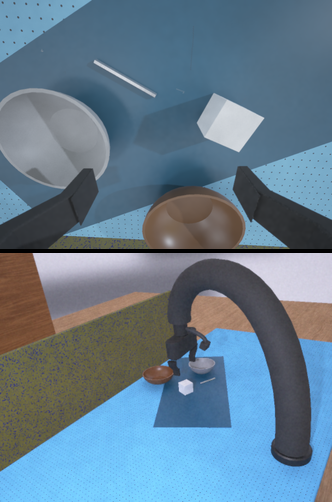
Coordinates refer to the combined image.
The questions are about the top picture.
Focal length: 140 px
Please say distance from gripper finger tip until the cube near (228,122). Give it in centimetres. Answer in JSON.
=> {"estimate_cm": 6.6}
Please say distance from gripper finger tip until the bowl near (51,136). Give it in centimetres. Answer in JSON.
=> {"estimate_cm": 13.7}
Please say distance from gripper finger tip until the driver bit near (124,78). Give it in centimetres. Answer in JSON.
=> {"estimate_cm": 9.6}
